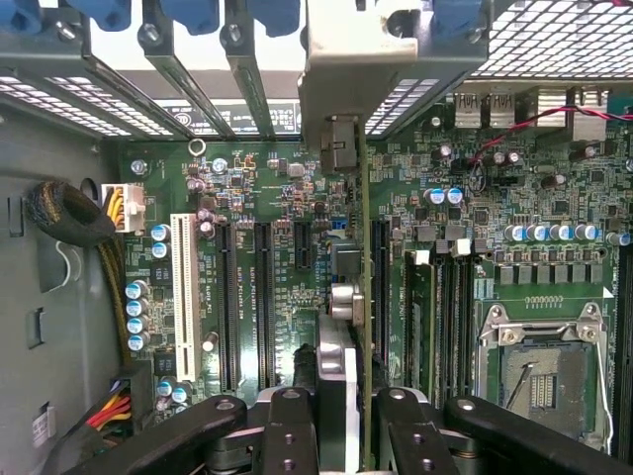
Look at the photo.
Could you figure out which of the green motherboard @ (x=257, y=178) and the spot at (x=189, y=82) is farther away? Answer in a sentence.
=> Of the green motherboard @ (x=257, y=178) and the spot at (x=189, y=82), the more distant from the viewpoint is the green motherboard @ (x=257, y=178).
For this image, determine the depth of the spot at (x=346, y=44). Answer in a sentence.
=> Along the camera's viewing axis, the spot at (x=346, y=44) is 8.8 cm out.
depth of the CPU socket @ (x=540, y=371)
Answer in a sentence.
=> The CPU socket @ (x=540, y=371) lies at roughly 21.9 cm from the camera.
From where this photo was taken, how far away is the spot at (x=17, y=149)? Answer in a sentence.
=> The estimated depth of the spot at (x=17, y=149) from the camera is 13.9 cm.
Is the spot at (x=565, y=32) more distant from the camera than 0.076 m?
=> yes
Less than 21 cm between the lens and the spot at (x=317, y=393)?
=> yes
